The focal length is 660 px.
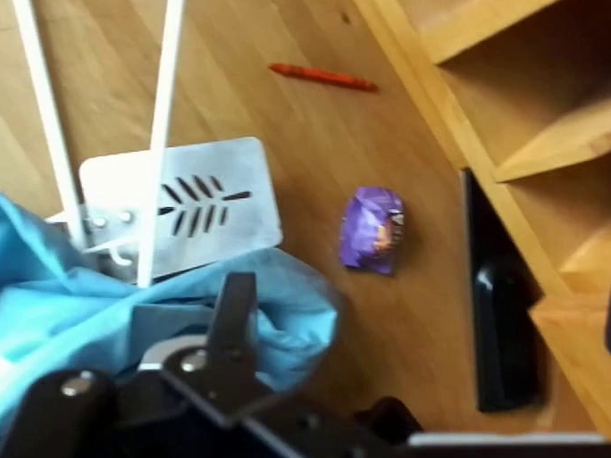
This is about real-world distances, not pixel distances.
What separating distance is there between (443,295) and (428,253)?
0.035 meters

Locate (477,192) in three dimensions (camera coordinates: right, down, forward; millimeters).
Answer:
(133, -29, 506)

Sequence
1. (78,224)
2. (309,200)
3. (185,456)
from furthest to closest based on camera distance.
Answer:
(309,200) → (78,224) → (185,456)

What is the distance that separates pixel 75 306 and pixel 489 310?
303mm

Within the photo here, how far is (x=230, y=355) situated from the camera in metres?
0.122

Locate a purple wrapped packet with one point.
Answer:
(370, 231)

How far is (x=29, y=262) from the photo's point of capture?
1.230ft

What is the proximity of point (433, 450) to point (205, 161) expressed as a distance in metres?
0.332

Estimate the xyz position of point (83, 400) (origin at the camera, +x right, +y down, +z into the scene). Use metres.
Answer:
(-0.035, 0.027, 0.104)

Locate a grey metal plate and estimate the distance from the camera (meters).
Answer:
[239,170], 0.413 meters

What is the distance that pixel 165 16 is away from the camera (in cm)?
45.0

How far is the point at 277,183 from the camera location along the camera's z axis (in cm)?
46.9

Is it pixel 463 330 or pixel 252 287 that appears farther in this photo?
pixel 463 330

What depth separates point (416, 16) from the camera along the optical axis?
1.101 ft

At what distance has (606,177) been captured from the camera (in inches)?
15.35

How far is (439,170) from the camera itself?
1.733 ft

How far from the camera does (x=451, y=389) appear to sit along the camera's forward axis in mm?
511

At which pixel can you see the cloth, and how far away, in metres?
(34, 312), 0.347 metres

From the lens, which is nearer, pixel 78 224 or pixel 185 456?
pixel 185 456

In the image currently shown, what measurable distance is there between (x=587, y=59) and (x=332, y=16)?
0.642ft

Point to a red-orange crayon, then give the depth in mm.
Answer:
(324, 78), 489 mm
